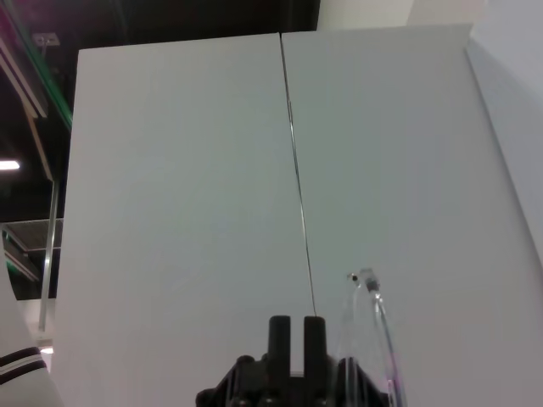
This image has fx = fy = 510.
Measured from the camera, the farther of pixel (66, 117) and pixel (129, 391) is pixel (66, 117).
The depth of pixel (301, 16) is 279.6 cm.
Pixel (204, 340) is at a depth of 73.3 cm.
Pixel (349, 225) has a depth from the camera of 79.7 cm.
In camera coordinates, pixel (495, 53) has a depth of 83.5 cm.
